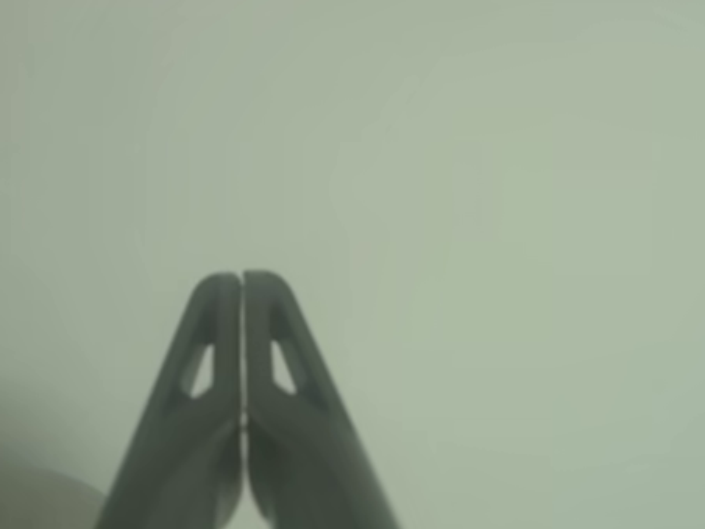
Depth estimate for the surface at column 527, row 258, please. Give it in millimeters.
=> Looks like 746 mm.
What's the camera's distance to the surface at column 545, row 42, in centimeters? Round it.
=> Close to 63 cm.
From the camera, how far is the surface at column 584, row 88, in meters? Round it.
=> Approximately 0.65 m.
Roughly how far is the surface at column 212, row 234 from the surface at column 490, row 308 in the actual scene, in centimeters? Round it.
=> About 28 cm apart.
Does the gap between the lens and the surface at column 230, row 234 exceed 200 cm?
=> Nope
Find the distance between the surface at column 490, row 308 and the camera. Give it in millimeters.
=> The depth is 779 mm.
